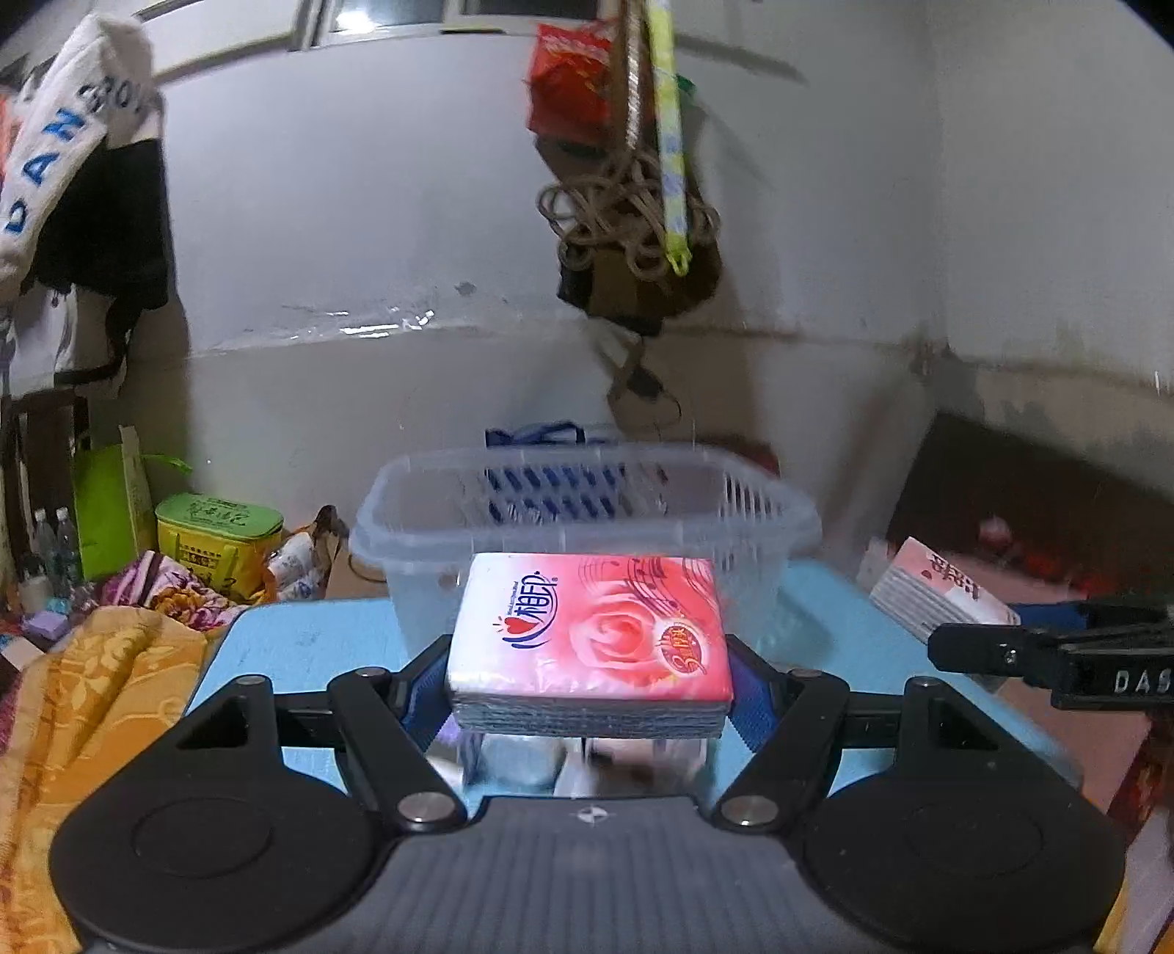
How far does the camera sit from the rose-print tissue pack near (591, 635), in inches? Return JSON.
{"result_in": 5.1}
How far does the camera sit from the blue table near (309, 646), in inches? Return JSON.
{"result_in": 15.2}
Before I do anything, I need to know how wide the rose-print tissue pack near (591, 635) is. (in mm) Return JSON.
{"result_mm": 67}
